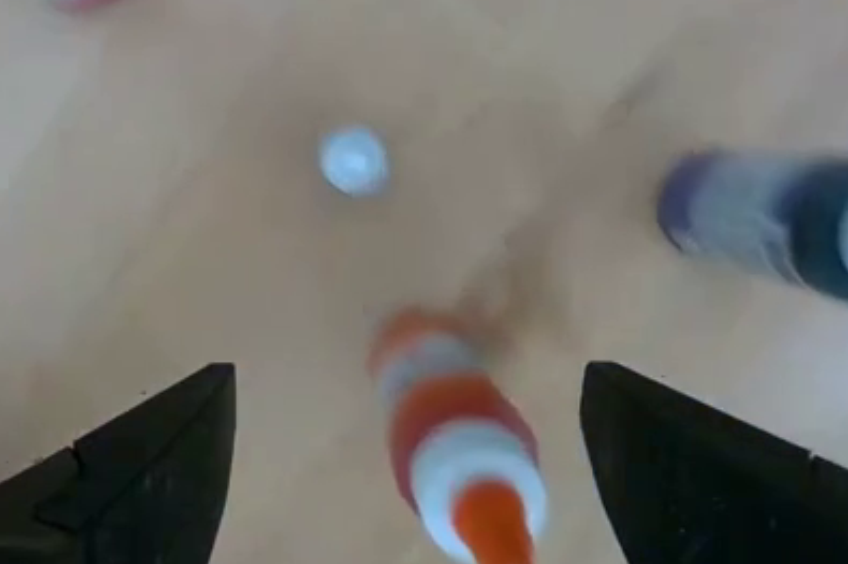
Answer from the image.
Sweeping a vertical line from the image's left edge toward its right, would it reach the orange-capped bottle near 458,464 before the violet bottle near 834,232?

yes

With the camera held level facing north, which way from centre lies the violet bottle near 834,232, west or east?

east

